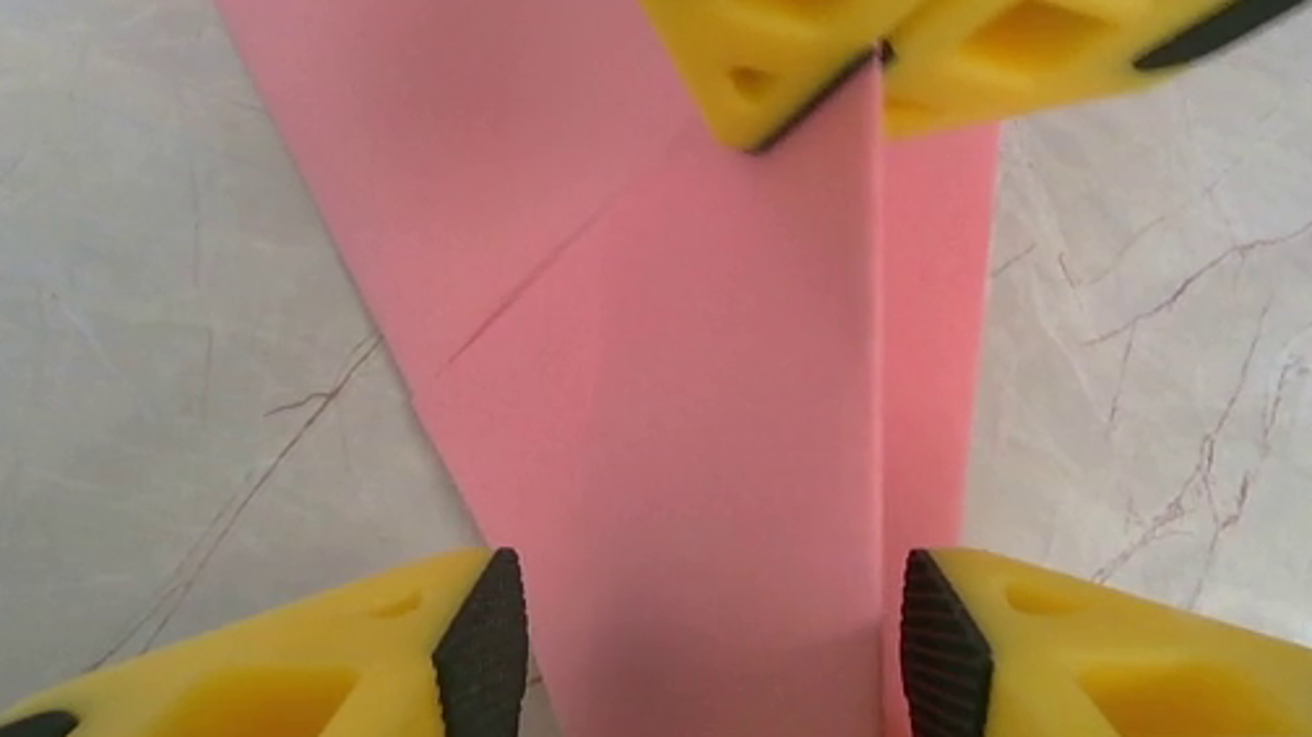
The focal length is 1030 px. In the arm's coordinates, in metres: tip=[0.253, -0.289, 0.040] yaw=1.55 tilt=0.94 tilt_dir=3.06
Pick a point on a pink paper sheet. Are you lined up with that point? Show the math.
Pink paper sheet: at (547, 180)
Where the gripper would land if lowered straight down: (705, 615)
Gap right in the picture: about -0.019 m
Gap up in the picture: about 0.053 m
Picture right, in the arm's axes = (cos(yaw), sin(yaw)) = (cos(1.55), sin(1.55)) = (0.021, 1.000)
Picture up, in the arm's axes = (-sin(yaw), cos(yaw)) = (-1.000, 0.021)
Move = gap right * picture right + gap up * picture up = -0.019 * (0.021, 1.000) + 0.053 * (-1.000, 0.021) = (-0.053, -0.018) m
Goal = tip + move = (0.253, -0.289) + (-0.053, -0.018) = (0.200, -0.307) m
Distance to move = sqrt((-0.053)^2 + (-0.018)^2) = 0.056 m
Lined up (within 0.02 m)? 0.056 >= 0.02, so no
